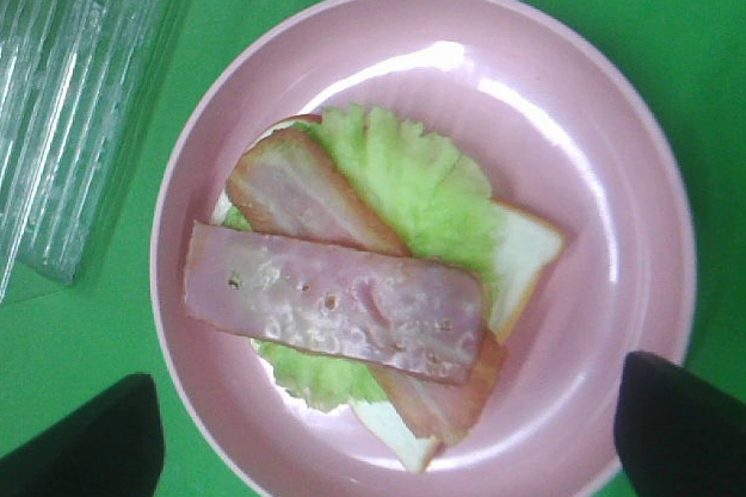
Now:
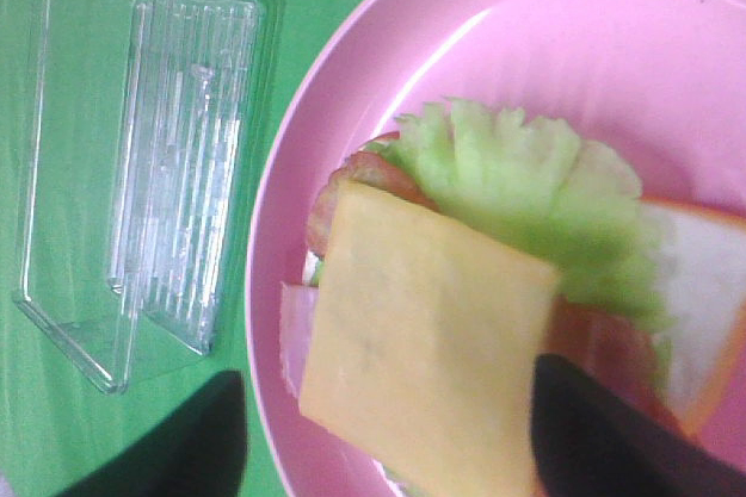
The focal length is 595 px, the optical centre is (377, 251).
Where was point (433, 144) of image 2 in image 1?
[350, 135]
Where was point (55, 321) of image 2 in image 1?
out of view
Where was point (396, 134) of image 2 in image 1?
[318, 118]
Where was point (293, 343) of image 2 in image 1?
[202, 275]
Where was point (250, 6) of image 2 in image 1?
out of view
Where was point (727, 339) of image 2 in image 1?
[526, 288]
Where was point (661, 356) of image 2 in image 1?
[489, 297]
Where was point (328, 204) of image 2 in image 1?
[252, 165]
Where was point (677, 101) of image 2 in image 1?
[513, 138]
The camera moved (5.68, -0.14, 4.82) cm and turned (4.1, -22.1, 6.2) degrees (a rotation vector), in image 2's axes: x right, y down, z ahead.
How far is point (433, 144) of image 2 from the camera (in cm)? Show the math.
Match in image 1: (350, 135)
Lens distortion: small
Corrected for the turn = (350, 135) rotated by (-4.1, 22.1, -6.2) degrees = (575, 165)
Parallax in x = 575 - 433 = 142 px
Pixels from centre = 575 - 377 = 198 px
Depth = (focal length * move right - pixels from centre * move ahead) / parallax = (595 * 5.68 - 198 * 4.82) / 142 = (3379.6 - 954.36) / 142 = 2425.24 / 142 = 17.1 cm
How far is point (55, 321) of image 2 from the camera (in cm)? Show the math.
Match in image 1: out of view, so can't triangulate
Estimated depth ≈ 31.8 cm
